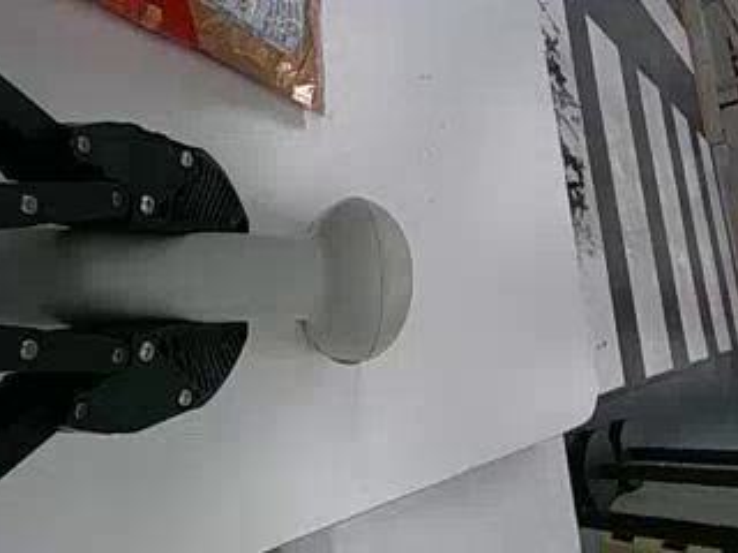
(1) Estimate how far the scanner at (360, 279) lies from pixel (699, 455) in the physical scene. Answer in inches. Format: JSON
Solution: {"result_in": 97.4}
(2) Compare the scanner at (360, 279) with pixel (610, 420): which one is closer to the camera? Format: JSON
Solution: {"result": "scanner at (360, 279)"}
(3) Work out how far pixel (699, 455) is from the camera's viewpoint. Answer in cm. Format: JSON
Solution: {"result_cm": 206.8}
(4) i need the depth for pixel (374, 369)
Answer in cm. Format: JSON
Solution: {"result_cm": 27.9}
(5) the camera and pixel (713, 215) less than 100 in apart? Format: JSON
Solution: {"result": false}
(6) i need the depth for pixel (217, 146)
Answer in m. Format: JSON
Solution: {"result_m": 0.236}
